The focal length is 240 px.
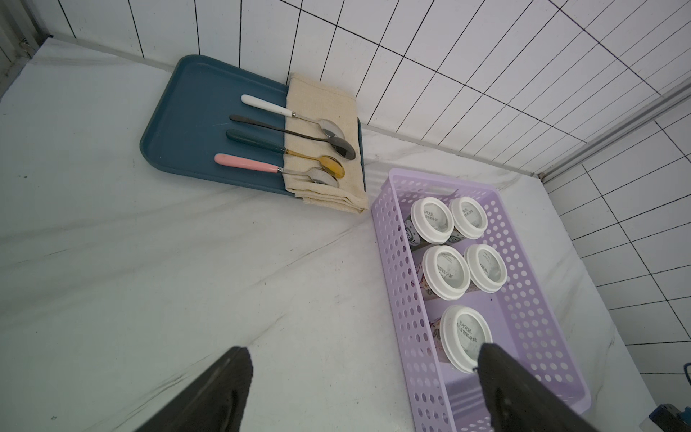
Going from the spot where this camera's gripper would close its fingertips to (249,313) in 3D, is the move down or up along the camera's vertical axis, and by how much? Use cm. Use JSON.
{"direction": "down", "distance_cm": 5.4}

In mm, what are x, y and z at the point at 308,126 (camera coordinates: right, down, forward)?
(-83, -150, 428)

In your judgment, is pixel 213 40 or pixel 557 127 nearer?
pixel 213 40

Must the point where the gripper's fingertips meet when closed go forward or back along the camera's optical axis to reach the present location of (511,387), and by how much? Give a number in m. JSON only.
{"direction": "back", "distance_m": 0.024}

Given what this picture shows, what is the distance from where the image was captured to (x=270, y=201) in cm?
35.1

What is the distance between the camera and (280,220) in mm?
345

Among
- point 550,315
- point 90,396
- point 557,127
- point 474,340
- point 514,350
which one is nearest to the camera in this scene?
point 90,396

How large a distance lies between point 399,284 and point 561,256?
59.9cm

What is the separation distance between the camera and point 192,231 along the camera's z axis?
0.291 metres

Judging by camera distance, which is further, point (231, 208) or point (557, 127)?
point (557, 127)

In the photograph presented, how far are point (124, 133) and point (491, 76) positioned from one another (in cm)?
62.4

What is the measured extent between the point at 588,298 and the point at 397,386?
627 mm

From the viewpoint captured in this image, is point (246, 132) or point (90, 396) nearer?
point (90, 396)

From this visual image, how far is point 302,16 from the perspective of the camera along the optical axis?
0.370 meters

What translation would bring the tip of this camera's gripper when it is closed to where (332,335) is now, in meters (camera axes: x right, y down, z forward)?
(-0.030, 0.091, 0.212)

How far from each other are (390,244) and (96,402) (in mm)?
329

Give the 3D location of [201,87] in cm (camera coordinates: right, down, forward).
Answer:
(-24.5, -19.3, 38.4)

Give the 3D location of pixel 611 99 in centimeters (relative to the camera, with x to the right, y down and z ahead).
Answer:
(62.2, -26.9, 58.7)

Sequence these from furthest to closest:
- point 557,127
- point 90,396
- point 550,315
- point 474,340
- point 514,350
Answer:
point 557,127, point 514,350, point 550,315, point 474,340, point 90,396

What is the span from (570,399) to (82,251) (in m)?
0.609

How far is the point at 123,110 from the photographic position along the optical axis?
1.058 feet

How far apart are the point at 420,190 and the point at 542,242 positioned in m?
0.465

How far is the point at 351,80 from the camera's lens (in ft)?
1.487

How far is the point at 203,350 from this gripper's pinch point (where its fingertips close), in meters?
0.231

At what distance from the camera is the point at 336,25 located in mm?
382

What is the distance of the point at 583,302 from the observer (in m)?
0.601

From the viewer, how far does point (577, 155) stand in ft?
2.309
